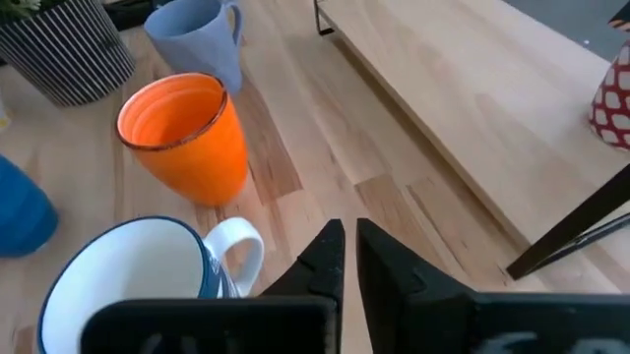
If this image were projected onto a see-through screen, is the orange mug on the left or right for viewers on the projector's side?
a: right b: left
b
Sliding a ruler held flat across the picture from its bottom edge upward, which of the handle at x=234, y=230 or the orange mug does the ruler reach first?
a: the orange mug b: the handle
b
One statement says the orange mug is right of the image centre; another says it is left. Which should be rejected, the first or the second?
a: the second b: the first
b
